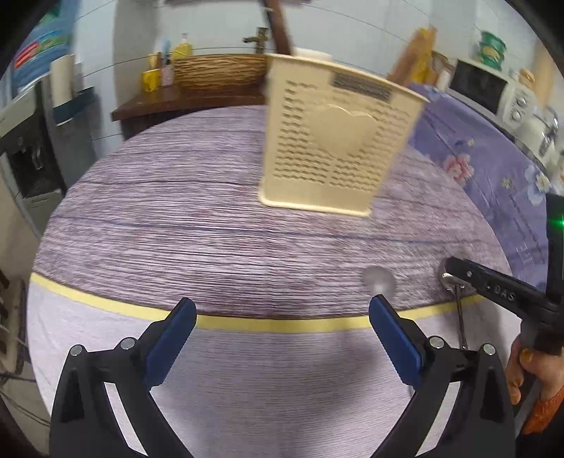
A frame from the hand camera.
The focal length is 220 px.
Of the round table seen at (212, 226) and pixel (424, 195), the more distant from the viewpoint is pixel (424, 195).
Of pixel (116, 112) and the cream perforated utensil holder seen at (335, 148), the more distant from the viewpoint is pixel (116, 112).
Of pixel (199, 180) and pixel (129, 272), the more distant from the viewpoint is pixel (199, 180).
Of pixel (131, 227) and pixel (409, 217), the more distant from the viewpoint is pixel (409, 217).
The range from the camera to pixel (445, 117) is 60.0 centimeters.
